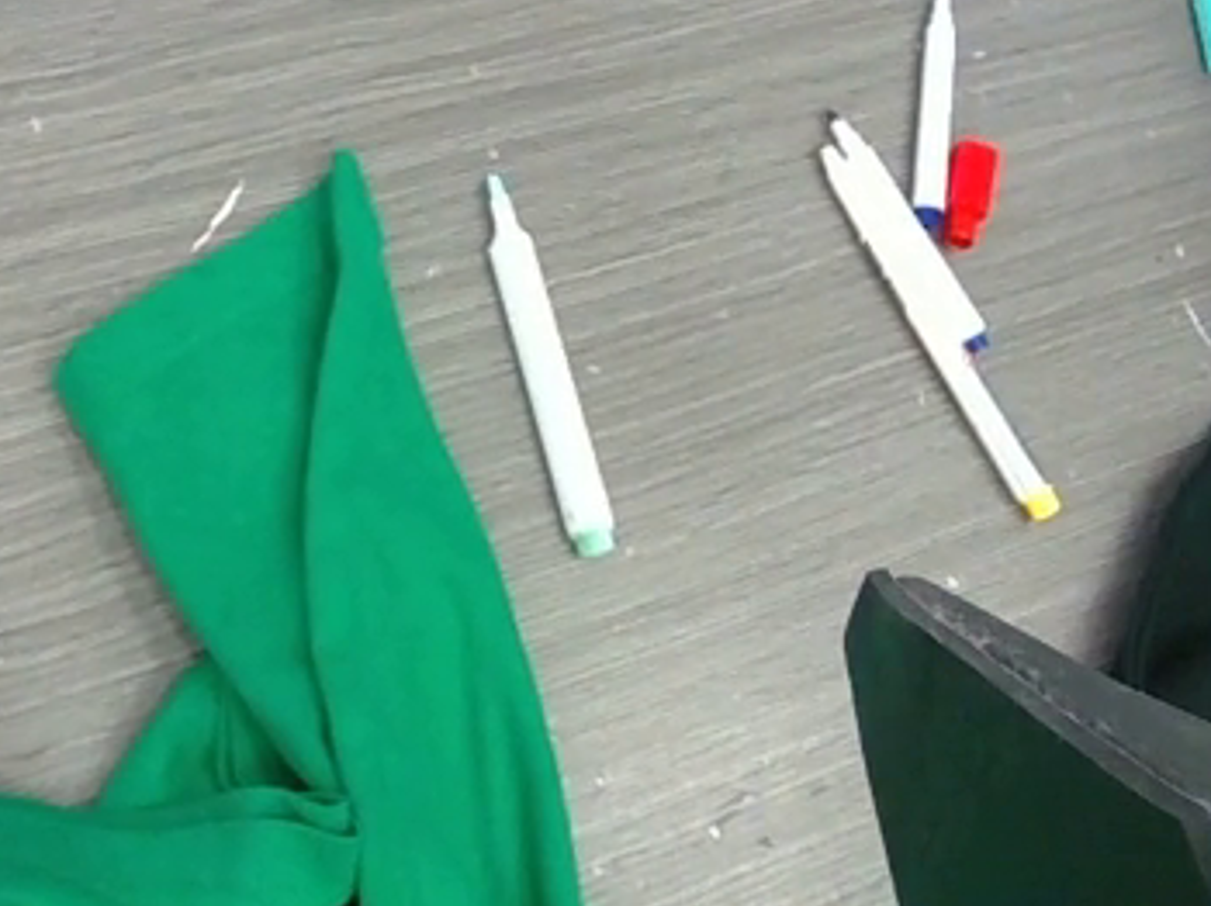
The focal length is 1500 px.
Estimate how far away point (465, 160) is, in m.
0.434
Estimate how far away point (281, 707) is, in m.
0.351
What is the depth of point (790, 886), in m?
0.397
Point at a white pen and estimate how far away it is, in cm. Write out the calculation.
Position in the image: (520, 278)
Edges: (489, 174), (597, 553)
Size in pixels = √((597 - 489)² + (553 - 174)²) = 394 px
True size ≈ 11.3 cm
Distance from the camera = focal length × true size / size in pixels = 1500 × 11.3 / 394 = 43.0 cm
